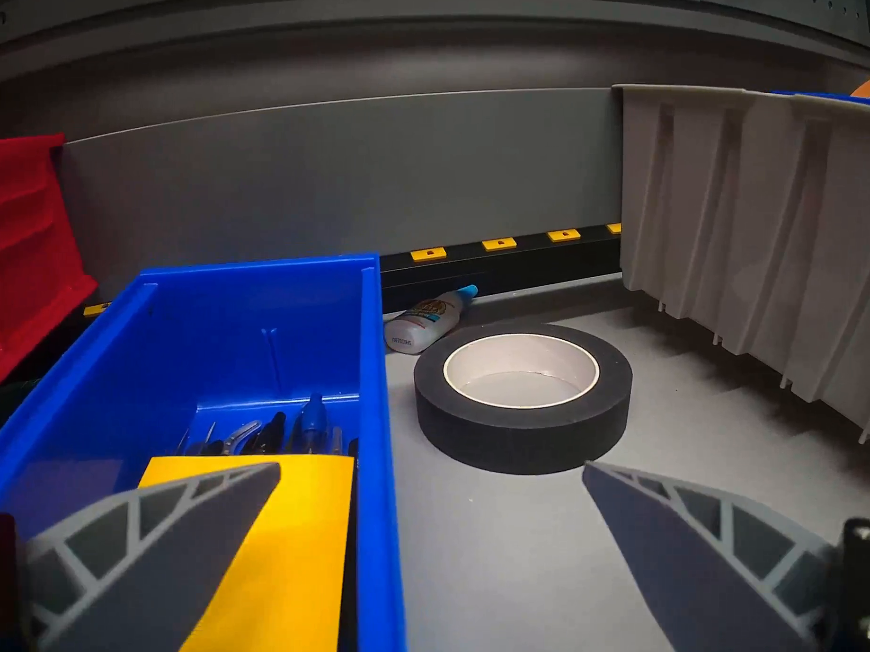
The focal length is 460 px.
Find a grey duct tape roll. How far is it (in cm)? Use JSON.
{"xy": [521, 396], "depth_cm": 22.5}
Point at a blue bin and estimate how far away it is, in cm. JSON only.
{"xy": [226, 344], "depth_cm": 20.6}
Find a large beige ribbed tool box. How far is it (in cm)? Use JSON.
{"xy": [849, 243], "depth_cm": 14.9}
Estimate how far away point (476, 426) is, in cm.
19.5
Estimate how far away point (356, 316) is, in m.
0.207
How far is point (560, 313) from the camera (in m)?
0.359
